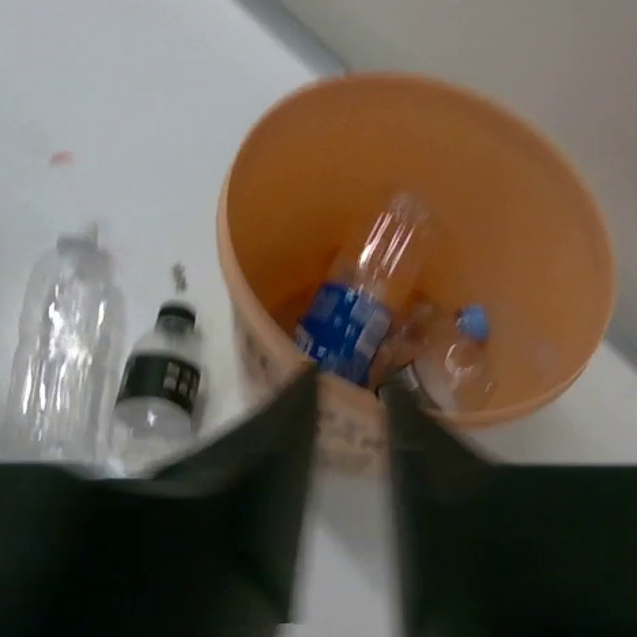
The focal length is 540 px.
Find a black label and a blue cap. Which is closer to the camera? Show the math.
Black label: at (161, 377), depth ≈ 40.8 cm
Blue cap: at (472, 324), depth ≈ 45.0 cm
Depths: 40.8 < 45.0
Closer: black label
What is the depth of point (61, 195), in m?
0.52
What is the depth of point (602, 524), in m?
0.03
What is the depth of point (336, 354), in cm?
39.6
